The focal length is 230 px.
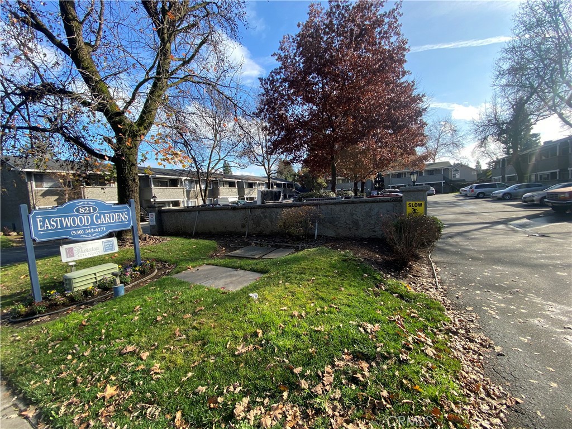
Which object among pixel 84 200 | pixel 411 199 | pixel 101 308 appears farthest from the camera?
pixel 411 199

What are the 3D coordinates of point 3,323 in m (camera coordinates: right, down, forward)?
(-4.88, 1.88, 4.05)

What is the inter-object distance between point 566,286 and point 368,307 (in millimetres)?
4168

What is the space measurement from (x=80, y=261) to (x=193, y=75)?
6.99 meters

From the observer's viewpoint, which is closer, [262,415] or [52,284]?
[262,415]

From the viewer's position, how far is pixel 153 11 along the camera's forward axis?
7.17 metres

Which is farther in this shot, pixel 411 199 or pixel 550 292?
pixel 411 199

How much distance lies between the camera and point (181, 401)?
2127 mm

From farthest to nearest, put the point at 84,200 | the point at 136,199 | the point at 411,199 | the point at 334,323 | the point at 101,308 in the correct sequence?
the point at 136,199 → the point at 411,199 → the point at 84,200 → the point at 101,308 → the point at 334,323

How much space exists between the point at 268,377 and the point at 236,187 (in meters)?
43.2

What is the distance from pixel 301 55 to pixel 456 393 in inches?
611

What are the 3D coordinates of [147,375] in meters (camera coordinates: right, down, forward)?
(-1.45, 1.68, 2.45)

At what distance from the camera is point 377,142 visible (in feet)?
47.2

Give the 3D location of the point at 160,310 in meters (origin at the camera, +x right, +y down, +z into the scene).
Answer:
(-2.01, 1.54, 3.76)

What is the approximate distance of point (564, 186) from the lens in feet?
45.1

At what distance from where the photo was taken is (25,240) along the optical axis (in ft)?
13.9

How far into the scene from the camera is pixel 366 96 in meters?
12.0

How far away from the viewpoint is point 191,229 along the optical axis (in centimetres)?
1220

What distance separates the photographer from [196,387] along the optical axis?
2258mm

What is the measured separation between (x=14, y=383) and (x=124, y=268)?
12.3 ft

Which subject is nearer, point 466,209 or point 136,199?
point 136,199

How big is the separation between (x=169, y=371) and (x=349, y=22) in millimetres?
16250

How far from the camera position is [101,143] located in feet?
27.5
